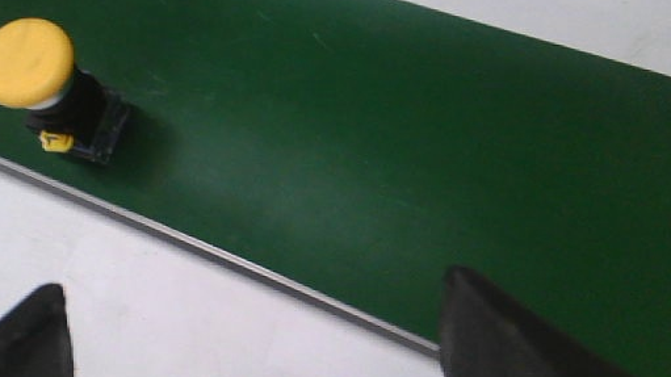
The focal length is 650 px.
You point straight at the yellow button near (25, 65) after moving 9 cm left and 1 cm up.
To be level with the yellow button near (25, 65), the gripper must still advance 15 cm.
